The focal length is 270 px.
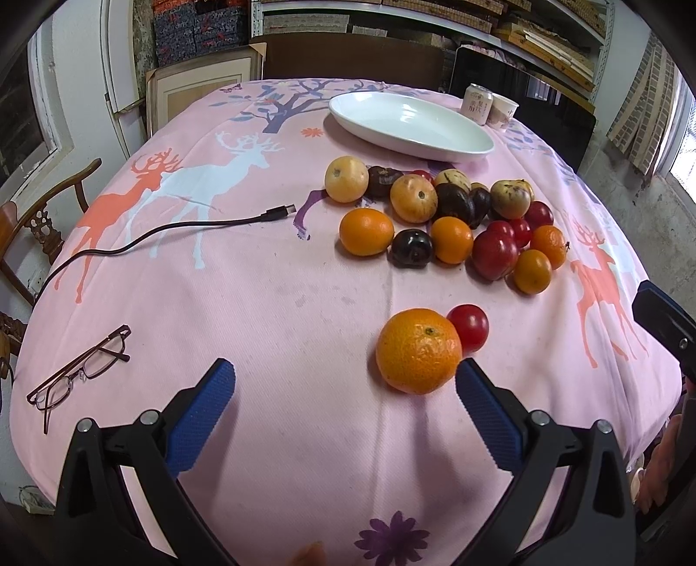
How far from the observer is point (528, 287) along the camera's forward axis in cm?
18.4

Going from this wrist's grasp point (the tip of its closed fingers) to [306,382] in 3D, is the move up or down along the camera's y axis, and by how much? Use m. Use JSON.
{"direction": "down", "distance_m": 0.019}

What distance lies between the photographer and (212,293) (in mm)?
170

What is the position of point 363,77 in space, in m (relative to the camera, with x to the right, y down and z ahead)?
(0.092, -0.959, 0.949)

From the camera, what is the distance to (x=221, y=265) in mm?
185

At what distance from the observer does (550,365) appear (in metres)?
0.152

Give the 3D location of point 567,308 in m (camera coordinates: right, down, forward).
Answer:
(0.203, 0.020, 0.180)

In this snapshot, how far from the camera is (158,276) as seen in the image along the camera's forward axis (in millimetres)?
172

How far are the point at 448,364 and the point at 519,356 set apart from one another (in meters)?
0.087

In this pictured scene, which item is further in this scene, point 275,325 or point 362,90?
point 362,90

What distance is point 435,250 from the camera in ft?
0.647

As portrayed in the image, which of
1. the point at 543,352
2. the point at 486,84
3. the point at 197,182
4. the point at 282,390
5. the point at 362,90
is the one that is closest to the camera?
the point at 282,390

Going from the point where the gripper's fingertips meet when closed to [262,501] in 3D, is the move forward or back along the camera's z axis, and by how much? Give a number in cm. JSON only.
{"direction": "back", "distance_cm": 3.1}

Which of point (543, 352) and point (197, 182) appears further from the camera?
point (197, 182)

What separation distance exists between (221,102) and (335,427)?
60.1cm

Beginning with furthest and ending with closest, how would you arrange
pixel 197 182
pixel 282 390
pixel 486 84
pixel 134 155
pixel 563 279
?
pixel 486 84 → pixel 134 155 → pixel 197 182 → pixel 563 279 → pixel 282 390

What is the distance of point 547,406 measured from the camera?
0.438ft

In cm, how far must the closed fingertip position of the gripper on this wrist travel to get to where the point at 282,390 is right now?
4.2

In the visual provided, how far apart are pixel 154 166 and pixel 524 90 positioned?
3047 mm

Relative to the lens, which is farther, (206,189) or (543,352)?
(206,189)

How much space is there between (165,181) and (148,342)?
0.201 metres

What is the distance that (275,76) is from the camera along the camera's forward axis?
36.07 inches

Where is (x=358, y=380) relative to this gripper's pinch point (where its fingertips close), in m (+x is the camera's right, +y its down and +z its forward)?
(0.009, 0.019, 0.017)

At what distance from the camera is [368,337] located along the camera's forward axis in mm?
164

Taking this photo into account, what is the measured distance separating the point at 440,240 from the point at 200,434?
0.191 metres

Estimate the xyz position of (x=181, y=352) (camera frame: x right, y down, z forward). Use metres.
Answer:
(-0.102, 0.041, 0.142)

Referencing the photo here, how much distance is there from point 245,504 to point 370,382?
0.101 meters
